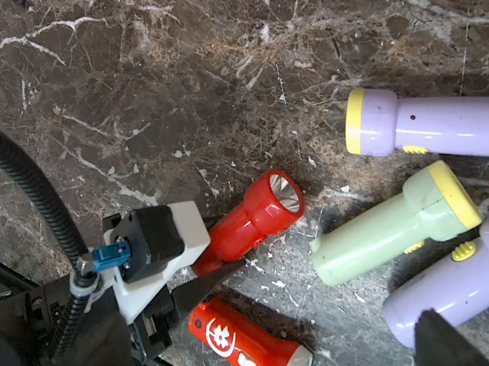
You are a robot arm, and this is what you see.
(1) Give me the side offset to the lilac flashlight at [471, 126], measured from the fingertips.
1) right: 126 millimetres
2) left: 126 millimetres
Solution: 1) right: 126 millimetres
(2) Are my fingertips within 200 millimetres of the red flashlight at [271, 206]?
1) No
2) Yes
Solution: 2) Yes
